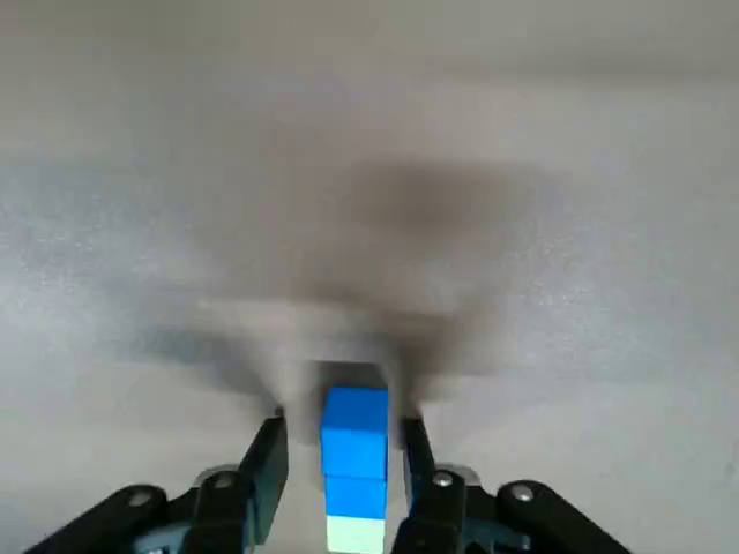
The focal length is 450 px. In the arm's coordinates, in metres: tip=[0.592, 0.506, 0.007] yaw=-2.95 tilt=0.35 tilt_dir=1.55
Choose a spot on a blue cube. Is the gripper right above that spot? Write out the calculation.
Blue cube: pixel (355, 429)
Where the gripper would land: (346, 435)
Gap right in the image ≈ 0.006 m
Gap up in the image ≈ 0.022 m
Image right, in the arm's axes = (cos(yaw), sin(yaw)) = (cos(-2.95), sin(-2.95)) = (-0.982, -0.190)
Image up, in the arm's axes = (-sin(yaw), cos(yaw)) = (0.190, -0.982)
Move = gap right × image right + gap up × image up = 0.006 × (-0.982, -0.190) + 0.022 × (0.190, -0.982) = (-0.002, -0.023) m
Goal = tip + move = (0.592, 0.506) + (-0.002, -0.023) = (0.590, 0.483) m
Length of the move = √((-0.002)² + (-0.023)²) = 0.023 m
Lined up (within 0.02 m)? 0.023 ≥ 0.02, so no
